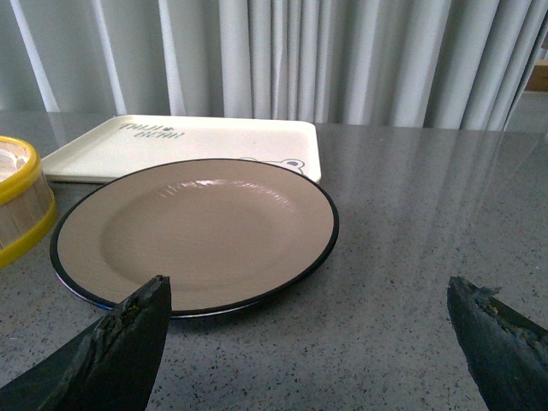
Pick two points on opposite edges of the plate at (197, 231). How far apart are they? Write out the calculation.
True span: about 20.9 cm
Edge pixels: (52, 238), (336, 238)
Span in the image = 336 - 52 = 284 px
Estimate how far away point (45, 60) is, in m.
0.666
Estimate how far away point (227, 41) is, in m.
0.622
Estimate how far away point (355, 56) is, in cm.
63.7
